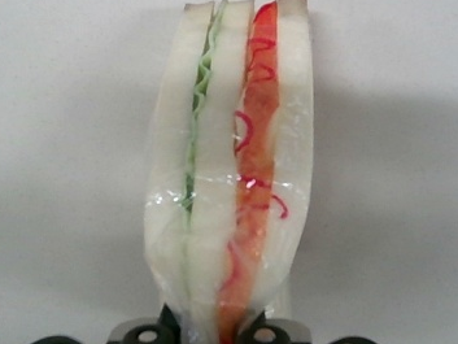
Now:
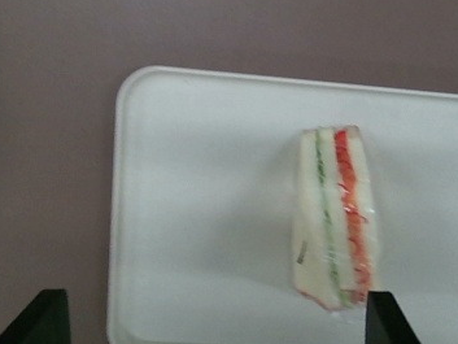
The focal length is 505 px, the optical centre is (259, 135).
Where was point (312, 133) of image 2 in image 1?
[203, 11]
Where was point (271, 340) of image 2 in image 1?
out of view
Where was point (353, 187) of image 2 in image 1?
[267, 112]
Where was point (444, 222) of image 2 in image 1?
[457, 187]
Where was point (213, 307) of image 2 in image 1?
[39, 334]
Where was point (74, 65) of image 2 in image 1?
out of view
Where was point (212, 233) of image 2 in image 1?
[22, 204]
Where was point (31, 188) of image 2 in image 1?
out of view
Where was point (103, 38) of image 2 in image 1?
out of view
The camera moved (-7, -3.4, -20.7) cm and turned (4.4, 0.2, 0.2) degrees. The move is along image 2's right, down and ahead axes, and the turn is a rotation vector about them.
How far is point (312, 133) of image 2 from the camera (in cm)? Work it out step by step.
In image 1: (203, 11)
Lens distortion: small
Without the rotation = (203, 11) rotated by (-4.4, -0.2, -0.2) degrees = (202, 52)
Shift in x = 202 - 312 = -110 px
Pixels from centre = 202 - 259 = -57 px
Depth = (focal length × move right - pixels from centre × move ahead) / shift = (505 × (-7) - (-57) × (-20.7)) / (-110) = (-3535 - 1179.9) / (-110) = -4714.9 / (-110) = 42.9 cm
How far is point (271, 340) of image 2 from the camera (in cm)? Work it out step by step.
In image 1: out of view, so can't triangulate
Estimated depth ≈ 45.8 cm
